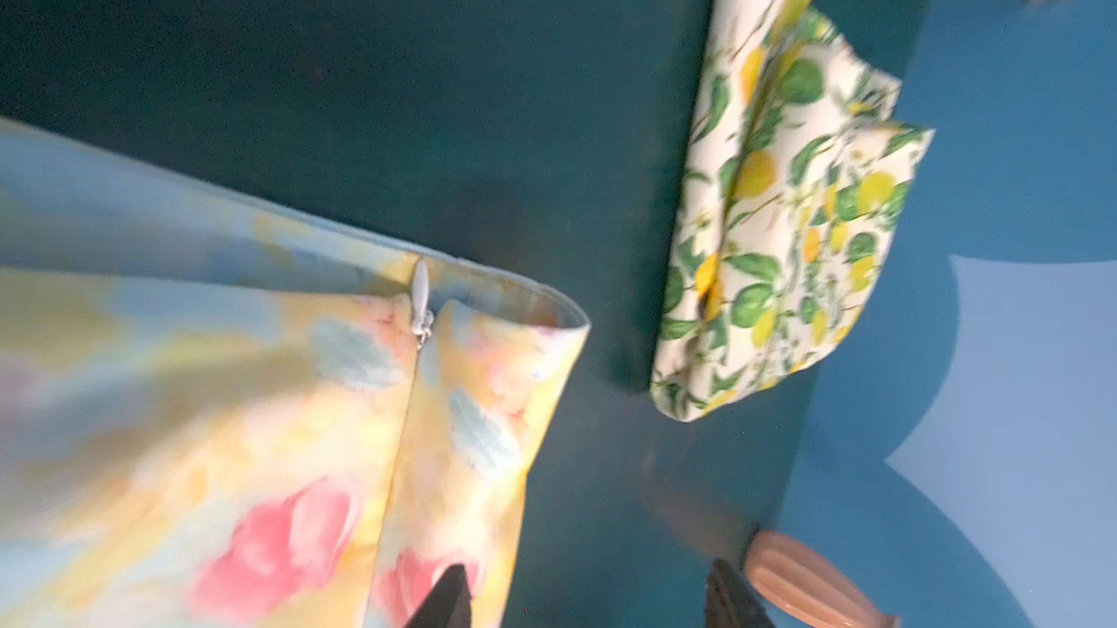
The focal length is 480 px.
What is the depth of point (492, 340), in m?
0.115
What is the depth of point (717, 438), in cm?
32.9
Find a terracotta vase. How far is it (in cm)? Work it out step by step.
Pixel: (793, 577)
Endpoints: (805, 622), (838, 570)
Apparent size = √((838 - 805)² + (622 - 570)²) = 62 px
Real size ≈ 5.4 cm
Distance from the camera = focal length × real size / apparent size = 480 × 5.4 / 62 = 41.8 cm
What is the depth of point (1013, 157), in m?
0.429
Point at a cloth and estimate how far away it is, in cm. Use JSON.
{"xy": [802, 158], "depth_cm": 20.1}
